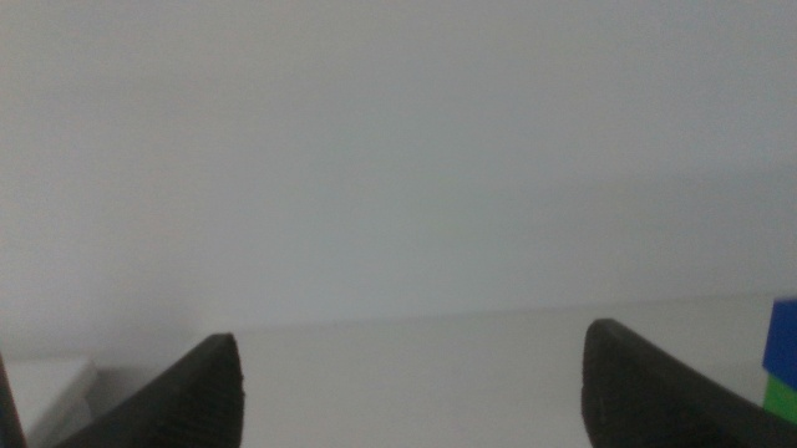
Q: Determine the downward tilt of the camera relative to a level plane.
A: 19°
